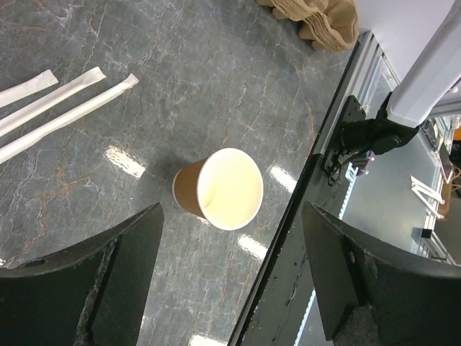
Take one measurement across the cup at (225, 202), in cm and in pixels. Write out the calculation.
True span ~ 8.5 cm
Endpoints: (204, 158), (238, 228)
Apparent span = sqrt((238 - 204)**2 + (228 - 158)**2) = 78 px
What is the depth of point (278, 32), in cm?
49.5
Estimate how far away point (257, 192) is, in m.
0.33
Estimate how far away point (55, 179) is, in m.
0.29
